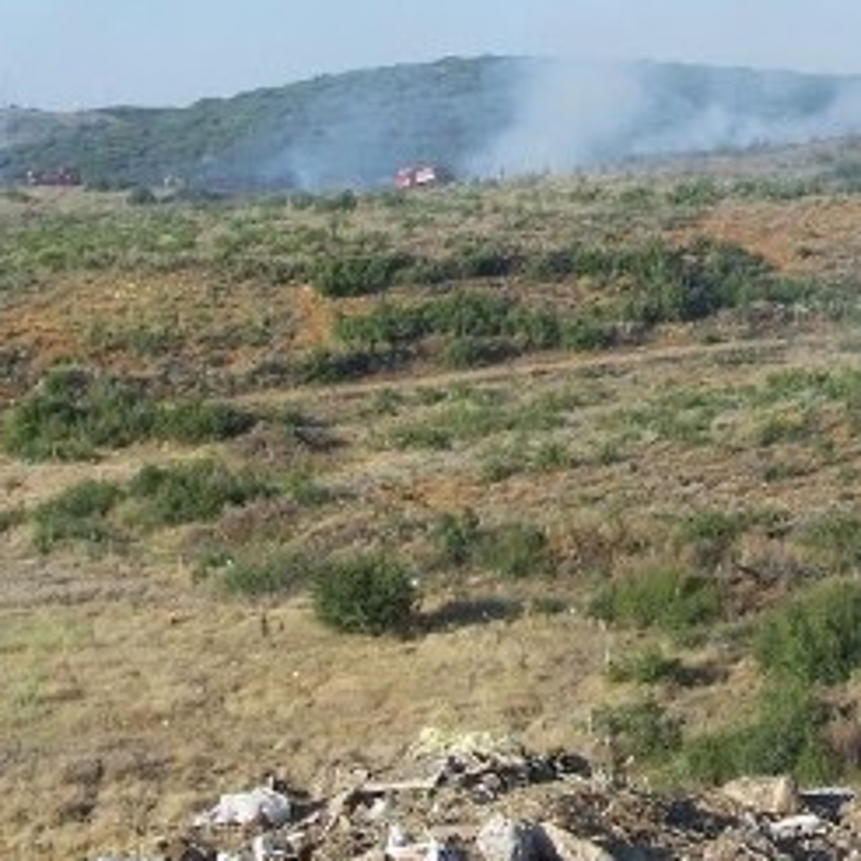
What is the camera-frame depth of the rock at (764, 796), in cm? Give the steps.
Opposite edges: (722, 796), (799, 794)
Physical span across the line of sight ~ 25.8 cm
Span in pixels = sqrt((799 - 722)**2 + (796 - 794)**2) = 77 px
Focal length ~ 2070 px
Depth = focal length * physical span / span in pixels = 2070 * 25.8 / 77 = 693.6 cm
